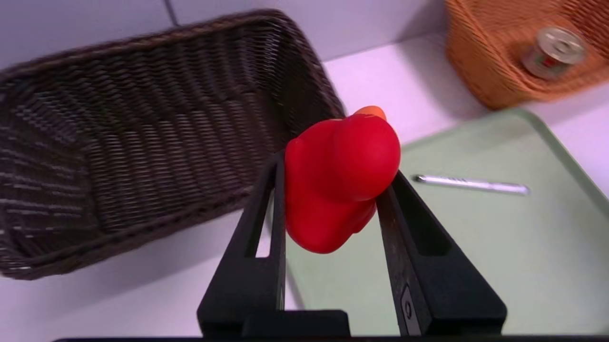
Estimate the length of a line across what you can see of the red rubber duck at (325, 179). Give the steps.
Actual size ≈ 3.8 cm
Edge pixels: (285, 180), (393, 179)
Apparent size = √((393 − 285)² + (180 − 179)²) = 108 px
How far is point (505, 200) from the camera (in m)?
0.364
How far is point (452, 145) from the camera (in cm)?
39.1
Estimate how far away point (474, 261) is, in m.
0.333
